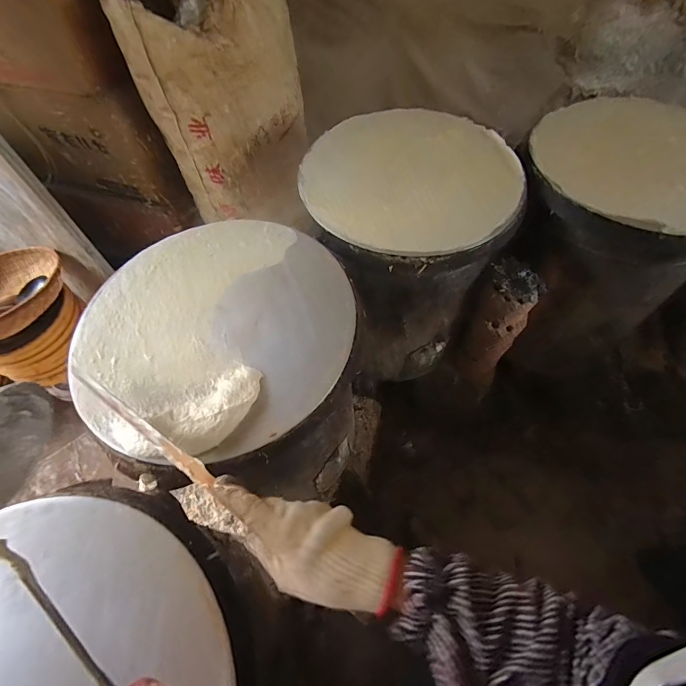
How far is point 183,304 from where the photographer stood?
541mm

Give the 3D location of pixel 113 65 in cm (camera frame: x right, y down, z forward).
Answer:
(-49.0, -59.3, 81.2)

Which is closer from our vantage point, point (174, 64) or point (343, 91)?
point (174, 64)

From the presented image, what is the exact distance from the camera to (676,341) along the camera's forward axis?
1.00 metres

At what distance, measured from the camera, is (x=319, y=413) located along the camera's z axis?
0.47m

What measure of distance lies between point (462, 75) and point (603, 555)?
4.543ft

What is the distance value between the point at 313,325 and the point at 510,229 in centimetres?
36.5

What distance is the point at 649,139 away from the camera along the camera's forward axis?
0.69 metres

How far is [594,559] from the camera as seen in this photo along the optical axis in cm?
115.4

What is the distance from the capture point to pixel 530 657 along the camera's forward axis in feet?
0.91

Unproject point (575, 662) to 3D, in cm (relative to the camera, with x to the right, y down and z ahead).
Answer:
(17.1, 23.6, 28.0)

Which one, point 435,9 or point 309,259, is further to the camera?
point 435,9

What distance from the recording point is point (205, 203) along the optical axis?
968 millimetres

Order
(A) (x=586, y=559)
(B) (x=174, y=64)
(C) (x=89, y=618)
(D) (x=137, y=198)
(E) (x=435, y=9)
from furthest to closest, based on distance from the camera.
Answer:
(A) (x=586, y=559)
(D) (x=137, y=198)
(E) (x=435, y=9)
(B) (x=174, y=64)
(C) (x=89, y=618)

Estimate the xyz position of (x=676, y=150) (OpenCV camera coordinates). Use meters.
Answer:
(0.584, -0.336, 0.665)

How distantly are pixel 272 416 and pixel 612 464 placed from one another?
114.1cm

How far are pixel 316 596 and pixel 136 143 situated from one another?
1018 millimetres

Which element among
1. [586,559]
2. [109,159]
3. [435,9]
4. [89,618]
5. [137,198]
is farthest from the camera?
[586,559]

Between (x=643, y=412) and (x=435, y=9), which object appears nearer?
(x=435, y=9)

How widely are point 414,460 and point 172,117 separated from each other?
1.11m

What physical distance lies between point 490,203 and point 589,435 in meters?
0.87

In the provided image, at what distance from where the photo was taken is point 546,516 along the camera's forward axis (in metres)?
1.21

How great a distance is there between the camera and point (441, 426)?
49.06 inches
